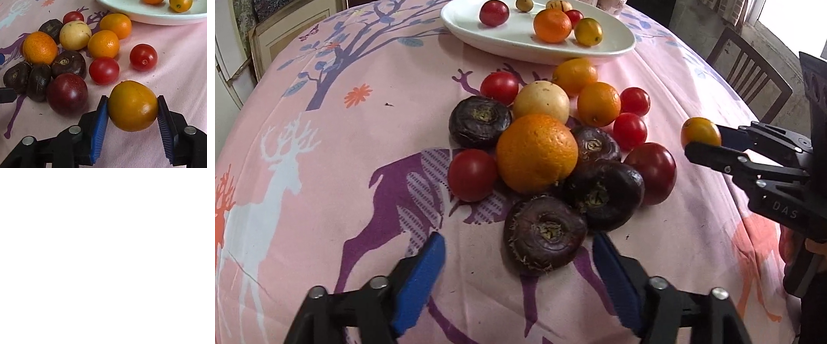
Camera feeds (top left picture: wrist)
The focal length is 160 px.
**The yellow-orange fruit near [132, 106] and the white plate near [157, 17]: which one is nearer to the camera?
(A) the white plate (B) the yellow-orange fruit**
B

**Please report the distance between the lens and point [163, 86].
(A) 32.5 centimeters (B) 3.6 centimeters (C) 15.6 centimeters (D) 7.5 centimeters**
C

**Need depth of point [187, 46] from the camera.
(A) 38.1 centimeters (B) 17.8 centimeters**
B

